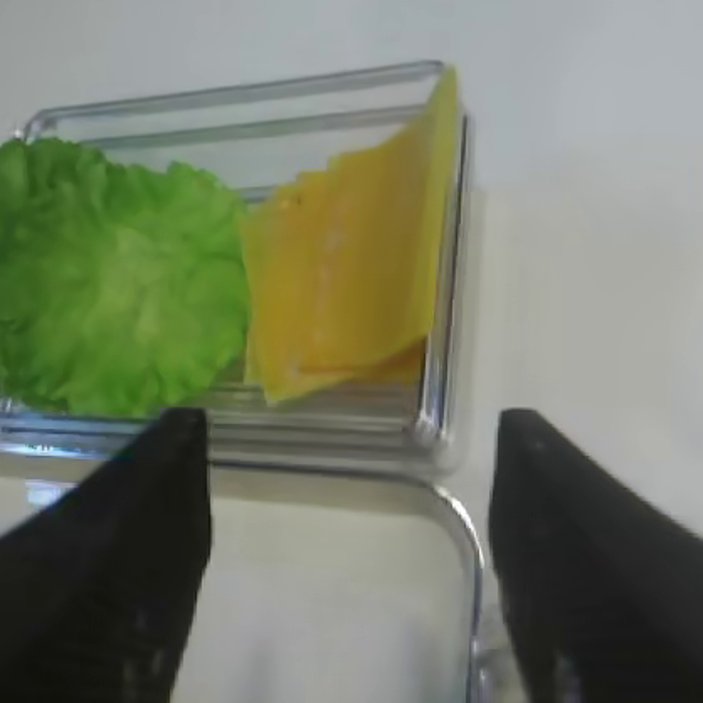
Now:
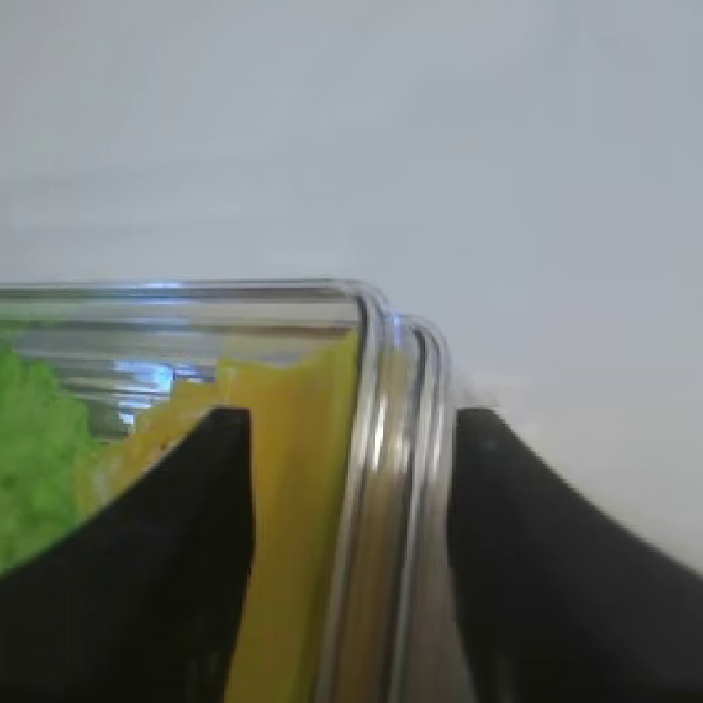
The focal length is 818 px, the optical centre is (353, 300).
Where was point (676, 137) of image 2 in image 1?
[583, 46]
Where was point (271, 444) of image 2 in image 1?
[378, 176]
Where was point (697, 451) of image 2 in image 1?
[595, 192]
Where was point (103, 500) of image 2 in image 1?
[260, 233]
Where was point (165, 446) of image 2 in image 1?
[299, 202]
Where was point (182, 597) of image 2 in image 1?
on the gripper
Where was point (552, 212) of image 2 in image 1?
[516, 88]
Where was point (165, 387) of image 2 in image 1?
[291, 178]
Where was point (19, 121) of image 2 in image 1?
[133, 56]
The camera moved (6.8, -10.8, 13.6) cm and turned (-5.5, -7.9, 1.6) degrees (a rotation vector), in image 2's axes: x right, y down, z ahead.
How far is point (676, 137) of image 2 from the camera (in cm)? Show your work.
Same point in image 1: (583, 46)
Lens distortion: small
Without the rotation = (583, 46) rotated by (5.5, 7.9, -1.6) degrees = (713, -67)
Disparity in y = -67 - 137 = -204 px
Pixels from centre = -67 - 300 = -367 px
Depth = (focal length * move down - pixels from centre * move ahead) / disparity = (818 * (-10.8) - (-367) * 13.6) / (-204) = (-8834.4 - (-4991.2)) / (-204) = -3843.2 / (-204) = 18.8 cm
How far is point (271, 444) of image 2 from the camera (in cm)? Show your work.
Same point in image 1: (378, 176)
Lens distortion: small
Without the rotation = (378, 176) rotated by (5.5, 7.9, -1.6) degrees = (489, 90)
Disparity in y = 90 - 444 = -354 px
Pixels from centre = 90 - 300 = -210 px
Depth = (focal length * move down - pixels from centre * move ahead) / disparity = (818 * (-10.8) - (-210) * 13.6) / (-354) = (-8834.4 - (-2856)) / (-354) = -5978.4 / (-354) = 16.9 cm
